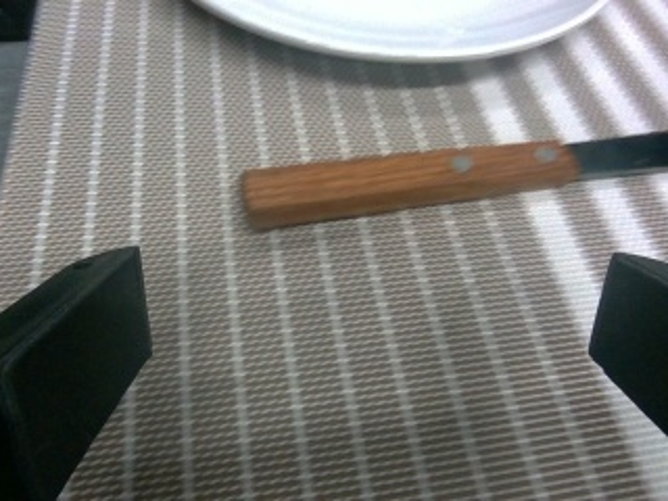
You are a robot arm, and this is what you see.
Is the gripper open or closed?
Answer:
It is open.
Roughly how far is point (662, 253) from point (414, 272) in the actual scene (millimetres)? Roughly is fine. Tell me briefly.
Answer:
Around 75 millimeters, point to point.
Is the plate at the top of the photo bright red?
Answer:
No, the plate is white.
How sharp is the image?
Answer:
The image is somewhat soft and grainy, with slight blur.
How far do you reckon point (261, 412) is from the knife handle at (408, 182) (millimetres)? Roughly is fine. Tell me briefly.
Answer:
Roughly 72 millimeters.
What is the distance between point (205, 351) and point (209, 230), measured point to point (millimetres)? Roughly is fine. Tell me briefly.
Answer:
Around 35 millimeters, point to point.
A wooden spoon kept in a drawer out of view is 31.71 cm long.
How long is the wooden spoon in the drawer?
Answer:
31.71 cm
